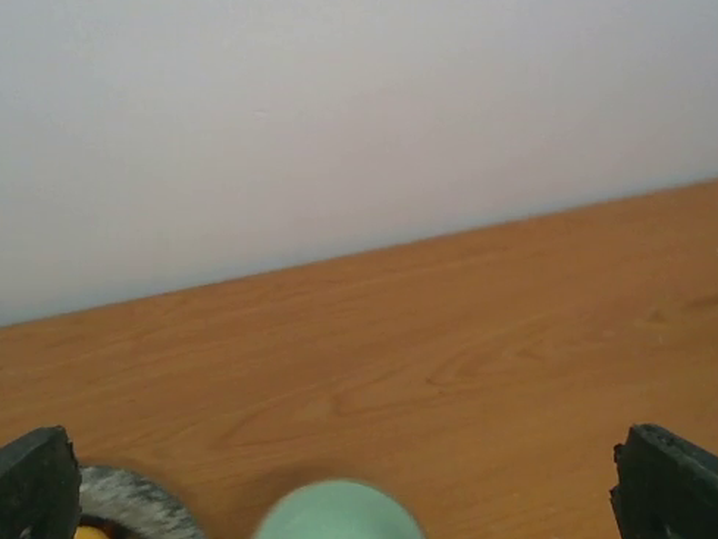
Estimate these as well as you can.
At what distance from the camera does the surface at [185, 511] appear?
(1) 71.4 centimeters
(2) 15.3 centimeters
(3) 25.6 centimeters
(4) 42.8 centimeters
4
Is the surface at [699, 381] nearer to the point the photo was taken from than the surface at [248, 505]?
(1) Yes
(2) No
2
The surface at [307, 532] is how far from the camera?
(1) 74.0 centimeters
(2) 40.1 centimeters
2
